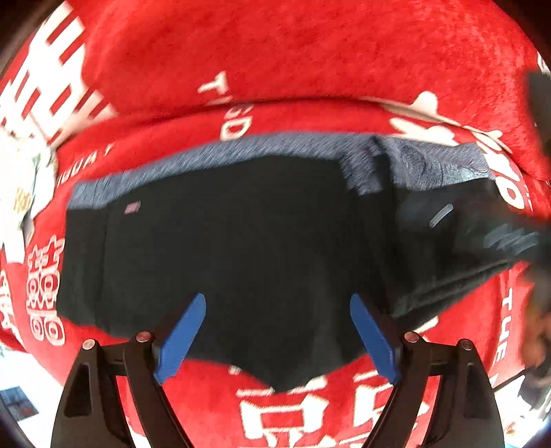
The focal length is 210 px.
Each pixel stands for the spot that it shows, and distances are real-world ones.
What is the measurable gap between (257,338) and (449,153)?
30.5cm

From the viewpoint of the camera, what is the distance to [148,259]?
17.4 centimetres

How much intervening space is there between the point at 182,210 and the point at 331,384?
0.677ft

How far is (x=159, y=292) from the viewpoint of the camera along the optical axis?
16.7 centimetres

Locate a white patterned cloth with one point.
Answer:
(24, 192)

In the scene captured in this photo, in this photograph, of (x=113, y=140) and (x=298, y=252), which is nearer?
(x=298, y=252)

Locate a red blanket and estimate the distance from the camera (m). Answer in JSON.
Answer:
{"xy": [293, 51], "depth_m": 0.141}

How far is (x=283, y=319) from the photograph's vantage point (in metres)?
0.15

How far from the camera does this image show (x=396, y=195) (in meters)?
0.17

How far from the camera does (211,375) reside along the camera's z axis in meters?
0.16

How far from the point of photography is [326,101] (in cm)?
22.5

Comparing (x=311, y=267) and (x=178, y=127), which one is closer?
(x=311, y=267)

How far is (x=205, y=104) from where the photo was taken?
207mm

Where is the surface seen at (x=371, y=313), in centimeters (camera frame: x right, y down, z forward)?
(4.3, 3.7, 8.6)

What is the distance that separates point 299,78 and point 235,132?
3.71 inches

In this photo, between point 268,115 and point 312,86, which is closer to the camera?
point 312,86

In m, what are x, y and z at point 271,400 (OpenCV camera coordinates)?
(-0.005, 0.151, 0.149)

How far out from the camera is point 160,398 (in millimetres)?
41

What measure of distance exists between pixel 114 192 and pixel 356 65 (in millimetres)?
298
